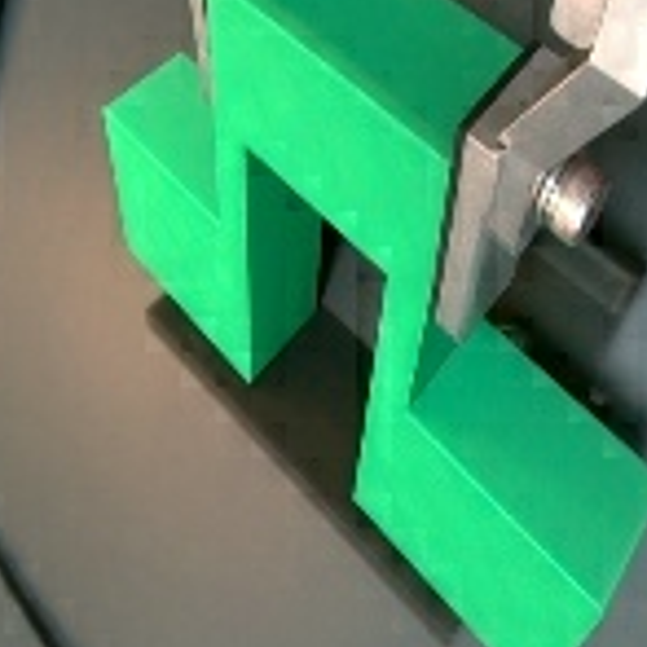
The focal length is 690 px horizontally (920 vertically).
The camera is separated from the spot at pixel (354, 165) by 0.132 m.
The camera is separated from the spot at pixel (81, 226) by 0.287 m.
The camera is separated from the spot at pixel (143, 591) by 0.284 m.
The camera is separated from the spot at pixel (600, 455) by 0.156 m.
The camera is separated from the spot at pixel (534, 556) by 0.146 m.
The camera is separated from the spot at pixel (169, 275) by 0.216 m.
